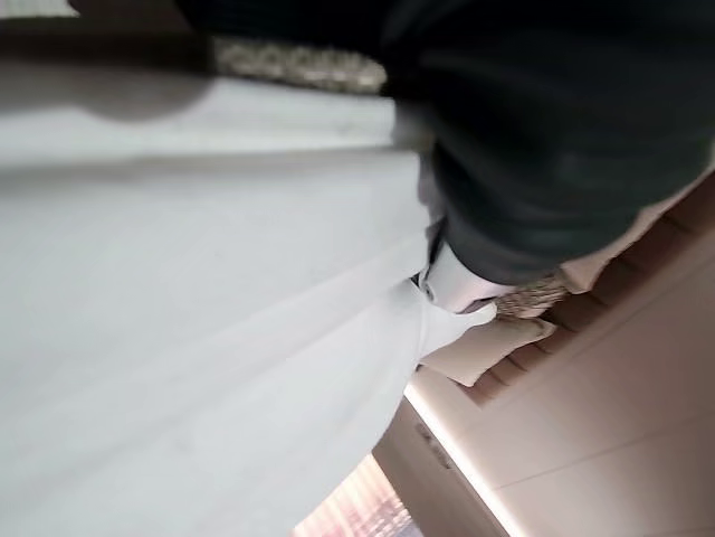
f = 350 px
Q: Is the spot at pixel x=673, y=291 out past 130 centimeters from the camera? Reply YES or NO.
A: NO.
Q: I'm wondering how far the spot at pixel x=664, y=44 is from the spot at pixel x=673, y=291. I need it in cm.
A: It's about 105.7 centimeters.
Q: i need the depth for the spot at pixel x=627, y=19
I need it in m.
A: I'd estimate 0.092 meters.
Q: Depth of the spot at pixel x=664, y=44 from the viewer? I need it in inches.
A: Its depth is about 3.6 inches.
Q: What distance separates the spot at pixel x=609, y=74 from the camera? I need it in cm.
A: Roughly 10.3 centimeters.
